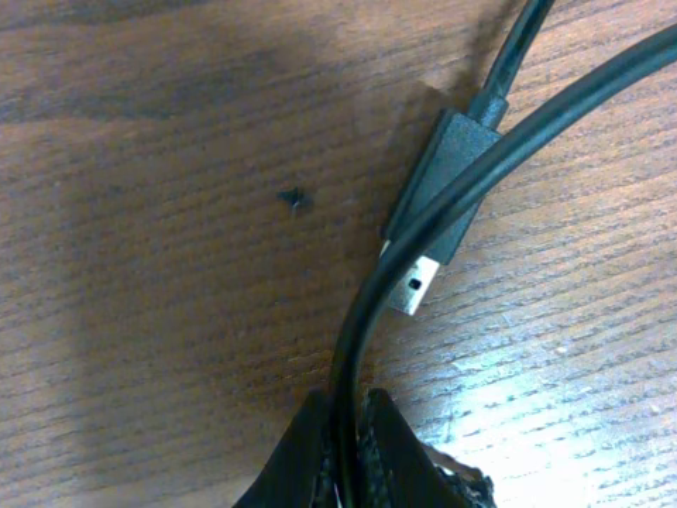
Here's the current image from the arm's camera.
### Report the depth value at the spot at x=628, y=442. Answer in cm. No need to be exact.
That's 10cm.

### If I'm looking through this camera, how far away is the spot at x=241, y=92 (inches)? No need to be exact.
Its depth is about 4in.

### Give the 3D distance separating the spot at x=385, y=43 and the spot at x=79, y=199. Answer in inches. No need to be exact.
roughly 3in

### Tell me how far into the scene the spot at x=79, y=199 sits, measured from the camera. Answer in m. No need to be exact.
The depth is 0.09m.

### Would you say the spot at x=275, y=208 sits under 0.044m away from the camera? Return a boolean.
false

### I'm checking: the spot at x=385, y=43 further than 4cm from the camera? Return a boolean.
true

